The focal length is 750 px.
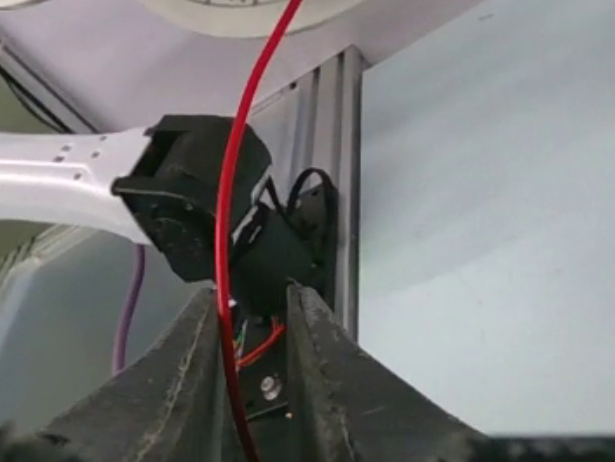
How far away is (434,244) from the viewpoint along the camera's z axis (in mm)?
474

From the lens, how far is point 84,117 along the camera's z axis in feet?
2.64

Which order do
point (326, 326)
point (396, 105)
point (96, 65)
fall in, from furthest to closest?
point (96, 65)
point (396, 105)
point (326, 326)

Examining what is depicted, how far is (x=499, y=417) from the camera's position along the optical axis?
1.199ft

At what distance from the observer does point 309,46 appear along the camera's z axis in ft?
2.46

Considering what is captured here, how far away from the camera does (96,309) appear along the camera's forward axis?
0.72 meters

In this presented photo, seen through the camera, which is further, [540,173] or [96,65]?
[96,65]

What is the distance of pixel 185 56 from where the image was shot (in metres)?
0.76

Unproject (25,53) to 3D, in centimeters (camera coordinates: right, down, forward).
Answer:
(-29.4, -18.5, 75.5)

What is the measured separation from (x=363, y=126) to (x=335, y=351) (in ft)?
1.75

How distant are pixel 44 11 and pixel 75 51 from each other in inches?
1.97

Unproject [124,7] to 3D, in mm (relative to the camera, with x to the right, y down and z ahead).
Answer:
(-182, -221, 728)

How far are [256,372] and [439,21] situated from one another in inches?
15.87

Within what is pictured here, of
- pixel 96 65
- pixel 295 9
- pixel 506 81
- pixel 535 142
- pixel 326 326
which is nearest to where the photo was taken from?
pixel 326 326

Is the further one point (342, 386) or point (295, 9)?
point (295, 9)

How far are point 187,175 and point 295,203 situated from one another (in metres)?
0.15

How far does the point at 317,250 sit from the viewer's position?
527mm

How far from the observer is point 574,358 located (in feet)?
1.19

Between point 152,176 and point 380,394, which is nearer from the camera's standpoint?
point 380,394

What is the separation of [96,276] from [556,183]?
0.50m

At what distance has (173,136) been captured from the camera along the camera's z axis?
1.515 ft

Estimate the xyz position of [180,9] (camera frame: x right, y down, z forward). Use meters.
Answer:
(-0.032, -0.056, 0.185)

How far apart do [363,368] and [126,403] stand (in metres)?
0.03
